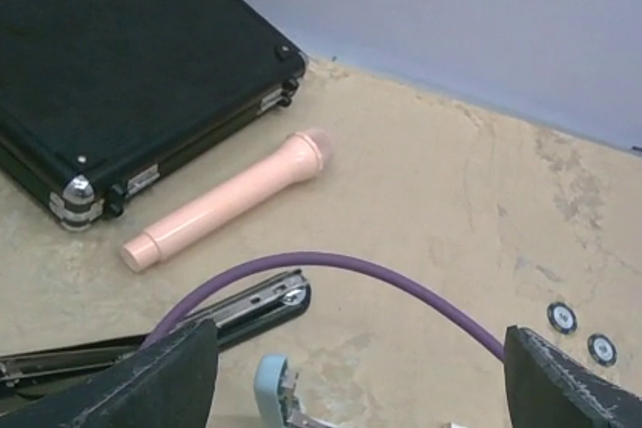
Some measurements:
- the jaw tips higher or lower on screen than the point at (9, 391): higher
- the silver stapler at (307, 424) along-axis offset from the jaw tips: 0.115 m
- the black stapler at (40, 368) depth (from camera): 0.341 m
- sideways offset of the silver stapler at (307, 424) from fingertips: 0.055 m left
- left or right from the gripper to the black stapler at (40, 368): left
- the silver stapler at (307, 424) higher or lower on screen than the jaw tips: lower
